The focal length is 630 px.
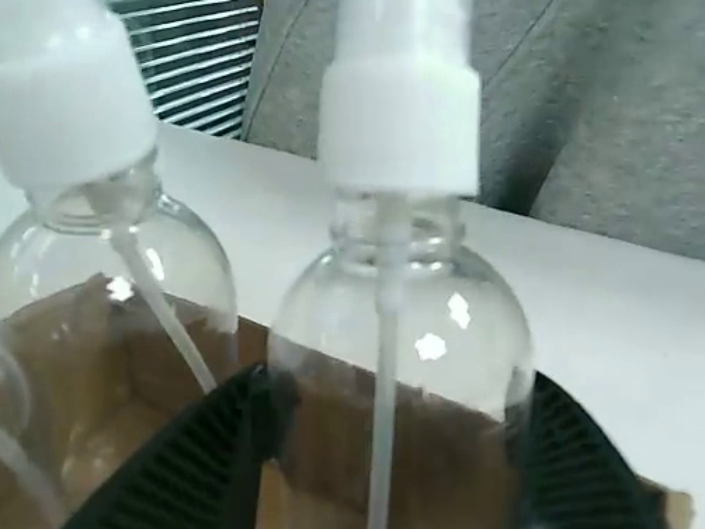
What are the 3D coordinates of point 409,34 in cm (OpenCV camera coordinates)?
(0.8, -3.3, 9.2)

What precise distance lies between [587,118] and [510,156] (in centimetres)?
4.2

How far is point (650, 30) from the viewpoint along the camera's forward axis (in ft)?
0.849

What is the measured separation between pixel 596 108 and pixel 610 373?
0.479 ft

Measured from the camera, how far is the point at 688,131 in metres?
0.271

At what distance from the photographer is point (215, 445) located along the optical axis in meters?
0.102

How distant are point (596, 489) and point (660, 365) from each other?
0.122 m

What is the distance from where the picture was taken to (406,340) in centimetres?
10.2

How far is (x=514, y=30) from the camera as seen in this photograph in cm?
30.1

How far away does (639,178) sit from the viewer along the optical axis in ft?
0.931

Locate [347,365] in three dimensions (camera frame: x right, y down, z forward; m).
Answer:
(-0.001, 0.017, 0.104)

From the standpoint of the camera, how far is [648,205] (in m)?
0.281

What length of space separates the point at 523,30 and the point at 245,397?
248 mm

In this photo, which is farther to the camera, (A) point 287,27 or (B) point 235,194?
(A) point 287,27

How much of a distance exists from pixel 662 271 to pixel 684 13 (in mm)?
102

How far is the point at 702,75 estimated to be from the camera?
25.7cm

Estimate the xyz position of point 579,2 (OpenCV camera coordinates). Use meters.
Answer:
(0.097, -0.112, 0.275)

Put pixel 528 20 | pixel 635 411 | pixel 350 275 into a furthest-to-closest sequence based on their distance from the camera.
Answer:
pixel 528 20
pixel 635 411
pixel 350 275

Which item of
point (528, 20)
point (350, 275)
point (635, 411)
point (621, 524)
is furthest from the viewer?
point (528, 20)

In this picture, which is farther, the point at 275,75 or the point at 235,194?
the point at 275,75

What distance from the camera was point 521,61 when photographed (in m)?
0.307

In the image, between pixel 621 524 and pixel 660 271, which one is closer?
pixel 621 524

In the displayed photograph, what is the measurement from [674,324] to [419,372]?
145 millimetres
